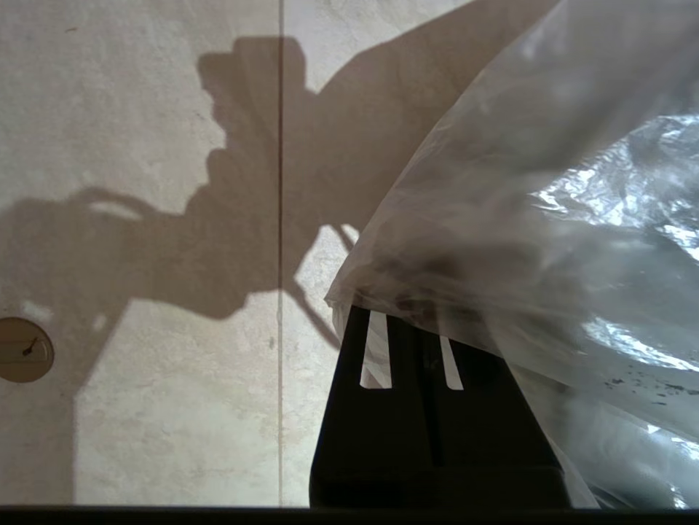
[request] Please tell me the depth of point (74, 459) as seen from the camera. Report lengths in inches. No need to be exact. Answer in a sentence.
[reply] The range from the camera to point (74, 459) is 17in.
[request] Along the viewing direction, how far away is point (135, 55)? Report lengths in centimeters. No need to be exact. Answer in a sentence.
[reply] From the lens, point (135, 55) is about 36cm away.
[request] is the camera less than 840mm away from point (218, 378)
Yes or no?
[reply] yes
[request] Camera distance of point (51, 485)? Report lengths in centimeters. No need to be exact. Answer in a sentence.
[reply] In this image, the depth of point (51, 485) is roughly 44cm.
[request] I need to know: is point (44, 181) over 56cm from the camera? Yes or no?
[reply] no
